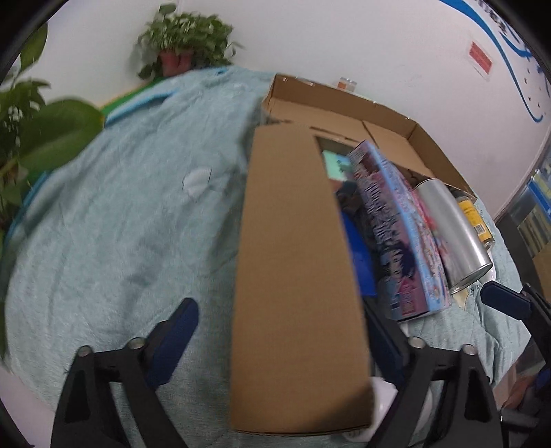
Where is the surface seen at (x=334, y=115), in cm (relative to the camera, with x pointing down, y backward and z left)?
(-38.4, -56.4, -18.4)

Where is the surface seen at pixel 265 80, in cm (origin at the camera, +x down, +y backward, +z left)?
(-70.6, -75.7, 4.5)

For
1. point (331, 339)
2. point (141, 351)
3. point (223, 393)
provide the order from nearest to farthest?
point (141, 351) < point (331, 339) < point (223, 393)

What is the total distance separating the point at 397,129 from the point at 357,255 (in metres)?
0.65

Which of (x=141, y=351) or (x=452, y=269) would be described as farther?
(x=452, y=269)

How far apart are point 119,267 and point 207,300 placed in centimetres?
11.5

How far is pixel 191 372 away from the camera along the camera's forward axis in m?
0.16

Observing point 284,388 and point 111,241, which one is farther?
point 111,241

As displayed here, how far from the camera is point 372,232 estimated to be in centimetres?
21.4

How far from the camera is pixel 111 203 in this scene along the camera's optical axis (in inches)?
9.39

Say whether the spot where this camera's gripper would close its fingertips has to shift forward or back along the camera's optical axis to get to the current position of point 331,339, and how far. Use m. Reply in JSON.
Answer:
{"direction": "back", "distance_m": 0.047}

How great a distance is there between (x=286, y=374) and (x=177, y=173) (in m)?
0.32

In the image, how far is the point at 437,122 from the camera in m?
1.01

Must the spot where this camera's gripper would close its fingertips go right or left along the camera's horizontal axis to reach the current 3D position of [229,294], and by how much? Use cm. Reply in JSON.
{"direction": "left", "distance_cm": 4.7}

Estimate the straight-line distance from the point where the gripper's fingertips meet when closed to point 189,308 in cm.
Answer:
5.5

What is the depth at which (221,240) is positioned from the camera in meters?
0.24

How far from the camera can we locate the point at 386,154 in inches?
19.31

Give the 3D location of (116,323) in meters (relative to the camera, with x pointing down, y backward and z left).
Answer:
(0.085, -0.158, 0.161)

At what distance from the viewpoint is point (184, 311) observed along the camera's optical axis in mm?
91

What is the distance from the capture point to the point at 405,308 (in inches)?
6.09

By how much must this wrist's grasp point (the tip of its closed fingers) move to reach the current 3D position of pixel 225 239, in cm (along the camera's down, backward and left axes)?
(-3.3, -11.5, 5.9)

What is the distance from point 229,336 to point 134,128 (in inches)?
17.75

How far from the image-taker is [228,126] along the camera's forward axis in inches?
15.84

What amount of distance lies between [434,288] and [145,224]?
0.34 meters

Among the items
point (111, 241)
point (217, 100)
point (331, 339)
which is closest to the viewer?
point (331, 339)

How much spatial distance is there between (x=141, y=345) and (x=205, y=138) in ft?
1.28

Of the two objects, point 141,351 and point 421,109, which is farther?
point 421,109
